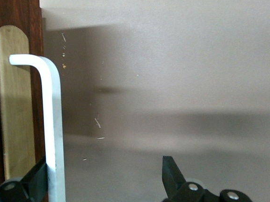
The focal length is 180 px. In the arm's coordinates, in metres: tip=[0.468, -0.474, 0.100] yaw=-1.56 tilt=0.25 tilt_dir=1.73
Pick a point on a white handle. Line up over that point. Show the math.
White handle: at (53, 117)
Spot straight below the gripper: (131, 124)
Error right in the image: about -0.025 m
Error up in the image: about 0.049 m
Image right, in the arm's axes = (cos(yaw), sin(yaw)) = (cos(-1.56), sin(-1.56)) = (0.011, -1.000)
Image up, in the arm's axes = (-sin(yaw), cos(yaw)) = (1.000, 0.011)
Move = error right * image right + error up * image up = -0.025 * (0.011, -1.000) + 0.049 * (1.000, 0.011) = (0.049, 0.026) m
New position = tip + move = (0.468, -0.474) + (0.049, 0.026) = (0.517, -0.448) m
Length of the move = sqrt(0.049^2 + 0.026^2) = 0.055 m
Lined up to begin with (within 0.02 m)? 0.055 >= 0.02, so no
